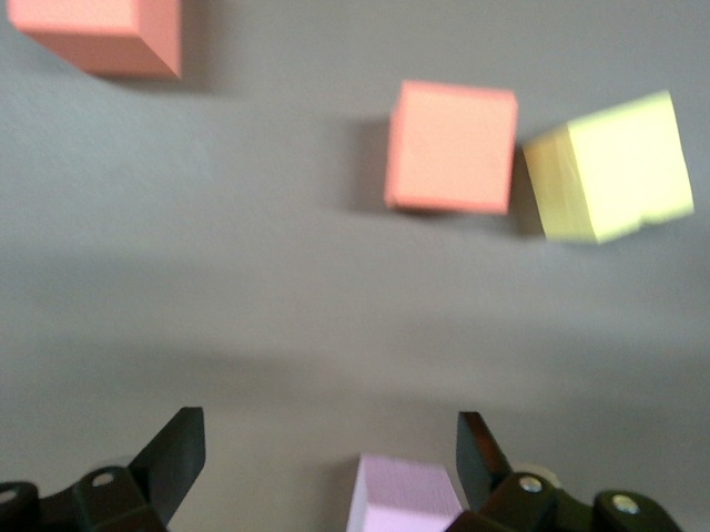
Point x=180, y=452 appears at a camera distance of 13cm.
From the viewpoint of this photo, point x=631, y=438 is 31cm away.
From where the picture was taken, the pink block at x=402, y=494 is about 26cm away.
